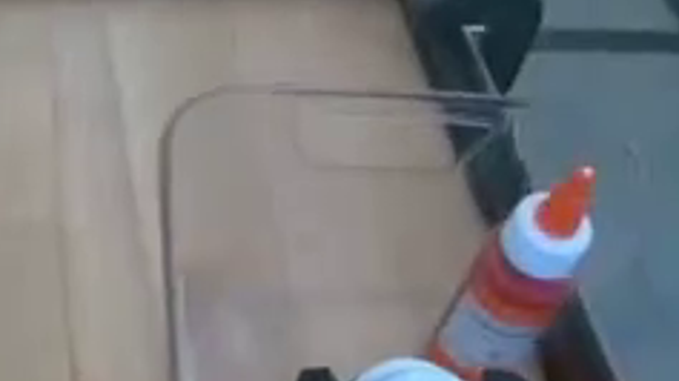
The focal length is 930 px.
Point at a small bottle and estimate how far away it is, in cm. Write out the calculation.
Location: (522, 276)
Opposite edges: (486, 249), (567, 298)
Span in pixels = sqrt((567 - 486)**2 + (298 - 249)**2) = 95 px
Physical span ~ 2.9 cm
Depth = focal length * physical span / span in pixels = 930 * 2.9 / 95 = 28.4 cm
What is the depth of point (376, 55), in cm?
45.7
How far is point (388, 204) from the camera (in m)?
0.403
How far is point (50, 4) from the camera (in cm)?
43.9
